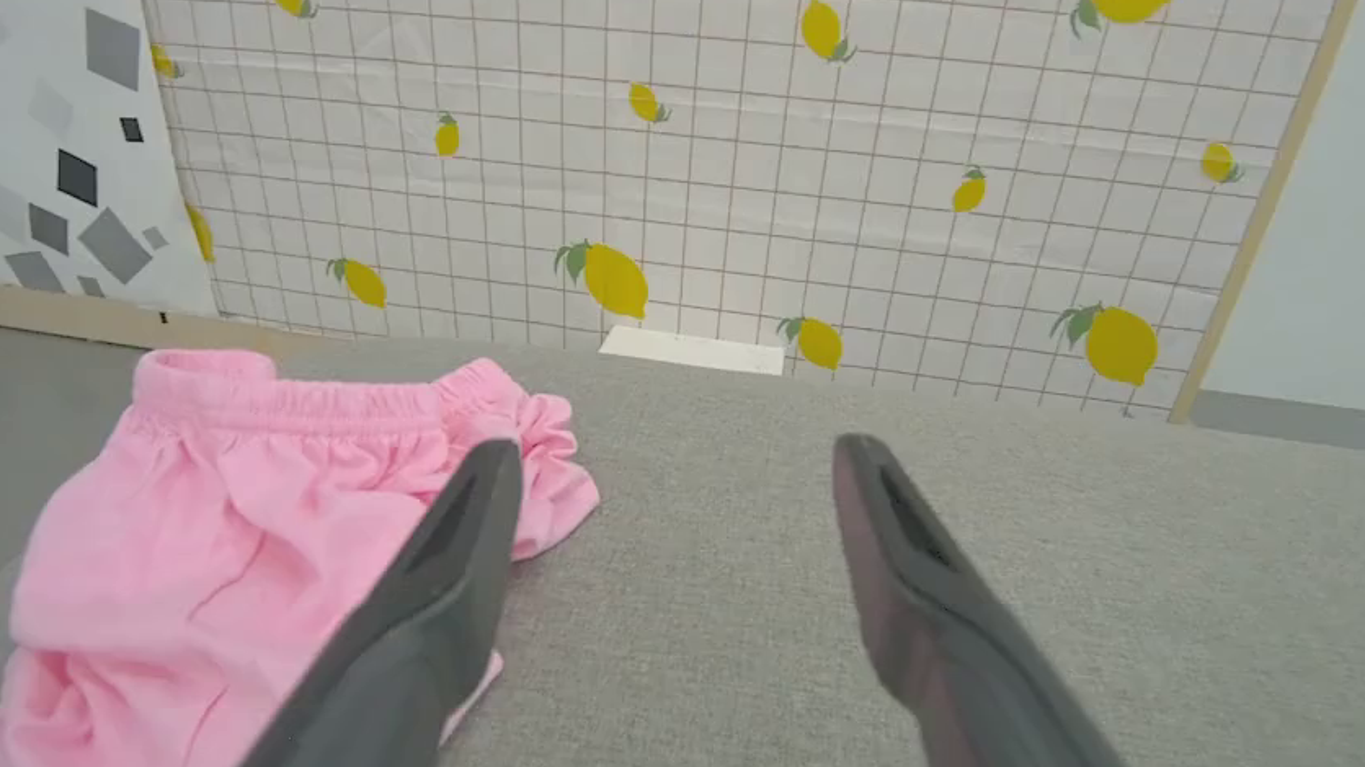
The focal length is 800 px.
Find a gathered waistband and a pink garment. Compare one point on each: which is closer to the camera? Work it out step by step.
Gathered waistband: at (195, 387), depth ≈ 26.4 cm
Pink garment: at (216, 537), depth ≈ 23.4 cm
Depths: 23.4 < 26.4
Closer to the camera: pink garment
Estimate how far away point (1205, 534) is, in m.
0.339
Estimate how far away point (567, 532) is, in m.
0.323
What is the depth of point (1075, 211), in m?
0.835
